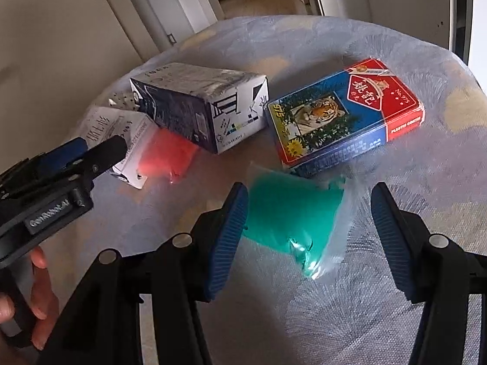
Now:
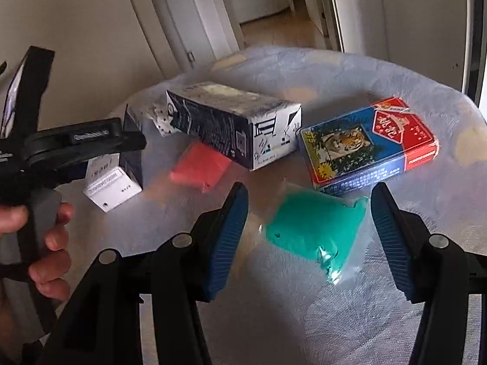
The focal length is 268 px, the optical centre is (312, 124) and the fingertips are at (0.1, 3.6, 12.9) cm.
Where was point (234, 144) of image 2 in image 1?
[196, 127]
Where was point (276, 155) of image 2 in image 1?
[244, 135]
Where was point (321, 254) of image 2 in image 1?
[293, 246]
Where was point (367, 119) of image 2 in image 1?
[341, 86]
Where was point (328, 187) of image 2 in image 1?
[298, 168]
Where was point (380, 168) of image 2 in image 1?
[358, 140]
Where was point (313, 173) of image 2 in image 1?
[282, 152]
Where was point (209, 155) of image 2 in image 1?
[175, 142]
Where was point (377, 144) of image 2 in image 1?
[353, 113]
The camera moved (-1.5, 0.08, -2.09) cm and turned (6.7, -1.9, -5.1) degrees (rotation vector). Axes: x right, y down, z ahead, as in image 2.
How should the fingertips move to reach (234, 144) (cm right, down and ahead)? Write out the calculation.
Same point in image 1: (196, 127)
Lens distortion: too large to triangulate
Depth ≈ 18.9 cm
Right of the camera ≈ -5.7 cm
Down from the camera ≈ 1.5 cm
From the fingertips = (right, down, depth) - fingertips = (-5.7, 1.5, 18.9) - (0.1, 3.6, 12.9) = (-5.8, -2.1, 6.0) cm
Between the fingers? no
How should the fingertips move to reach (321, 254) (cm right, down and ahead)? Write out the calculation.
Same point in image 1: (293, 246)
Lens distortion: large, but it has little effect on this depth
With the camera's turn undone = (293, 246) rotated by (-6.7, 1.9, 5.1) degrees = (288, 284)
Shift in x = 288 - 321 = -33 px
Pixels from centre = 288 - 312 = -24 px
Depth = (focal length * move right - pixels from centre * move ahead) / shift = (268 * (-1.5) - (-24) * (-2.09)) / (-33) = (-402 - 50.16) / (-33) = -452.16 / (-33) = 13.7 cm
Right of the camera ≈ 0.5 cm
Down from the camera ≈ 7.2 cm
From the fingertips = (right, down, depth) - fingertips = (0.5, 7.2, 13.7) - (0.1, 3.6, 12.9) = (0.4, 3.6, 0.8) cm
Between the fingers? no
